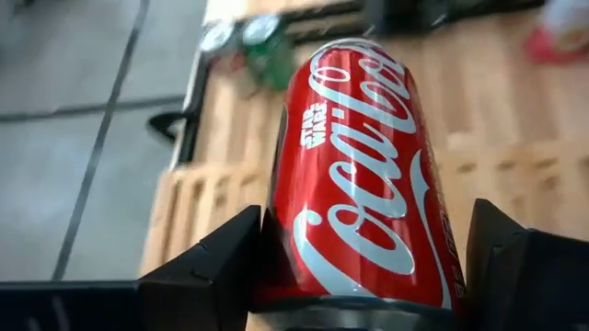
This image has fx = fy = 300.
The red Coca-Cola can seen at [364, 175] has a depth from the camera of 0.084 m.
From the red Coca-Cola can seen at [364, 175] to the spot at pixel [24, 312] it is 0.073 m.
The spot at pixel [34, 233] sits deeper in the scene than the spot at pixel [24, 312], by 1.664 m.
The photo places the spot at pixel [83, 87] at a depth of 2.083 m.
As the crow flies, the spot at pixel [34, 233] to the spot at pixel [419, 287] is 2.272 m.
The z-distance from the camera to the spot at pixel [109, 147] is 1.800 m.
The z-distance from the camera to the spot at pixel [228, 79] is 0.495 m.
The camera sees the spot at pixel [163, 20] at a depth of 2.124 m.
